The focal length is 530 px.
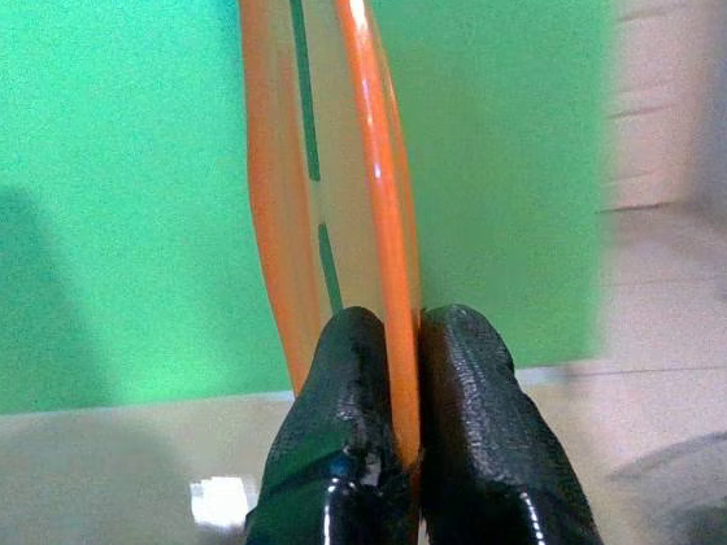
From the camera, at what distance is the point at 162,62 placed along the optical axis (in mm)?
300

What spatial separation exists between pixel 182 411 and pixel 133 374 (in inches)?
1.90

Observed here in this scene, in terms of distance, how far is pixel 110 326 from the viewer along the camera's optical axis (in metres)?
0.379

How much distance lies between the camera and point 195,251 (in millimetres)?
347

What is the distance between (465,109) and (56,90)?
0.241 metres

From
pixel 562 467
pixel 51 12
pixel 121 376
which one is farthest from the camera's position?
pixel 121 376

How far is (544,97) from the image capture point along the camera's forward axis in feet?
0.973

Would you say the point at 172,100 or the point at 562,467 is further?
the point at 172,100

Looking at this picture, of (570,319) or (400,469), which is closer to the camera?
(400,469)

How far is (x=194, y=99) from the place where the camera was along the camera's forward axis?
0.306m

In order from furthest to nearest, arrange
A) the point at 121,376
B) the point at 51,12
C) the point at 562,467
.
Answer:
the point at 121,376 → the point at 51,12 → the point at 562,467

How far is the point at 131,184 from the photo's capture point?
33.2 cm

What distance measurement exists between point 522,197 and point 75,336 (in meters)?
0.330

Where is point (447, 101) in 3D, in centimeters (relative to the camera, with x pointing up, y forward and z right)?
(9.7, 30.1, 4.8)

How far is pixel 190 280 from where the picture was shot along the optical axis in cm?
35.7

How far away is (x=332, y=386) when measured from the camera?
0.219 ft

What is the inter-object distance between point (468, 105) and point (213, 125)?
0.486 feet

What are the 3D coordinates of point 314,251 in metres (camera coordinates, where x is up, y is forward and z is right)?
(0.007, 0.181, -0.017)

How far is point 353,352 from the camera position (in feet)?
0.237

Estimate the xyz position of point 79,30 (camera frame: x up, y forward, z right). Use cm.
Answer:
(13.6, 29.7, -16.0)

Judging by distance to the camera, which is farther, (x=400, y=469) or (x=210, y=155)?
(x=210, y=155)

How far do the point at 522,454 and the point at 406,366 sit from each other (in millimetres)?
18

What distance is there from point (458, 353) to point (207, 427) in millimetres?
338
